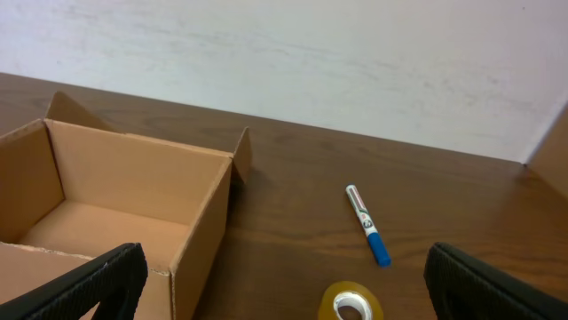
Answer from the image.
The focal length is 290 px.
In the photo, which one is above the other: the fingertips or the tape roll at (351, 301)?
The fingertips appear above the tape roll at (351, 301) in the photo.
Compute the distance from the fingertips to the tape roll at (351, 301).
Around 8.1 inches, I'd say.
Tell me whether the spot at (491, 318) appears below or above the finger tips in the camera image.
The spot at (491, 318) appears below the finger tips in the camera image.
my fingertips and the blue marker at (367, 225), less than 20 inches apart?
yes
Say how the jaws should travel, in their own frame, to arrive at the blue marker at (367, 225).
Shift 4.1 inches right, 5.9 inches down and 8.6 inches forward.
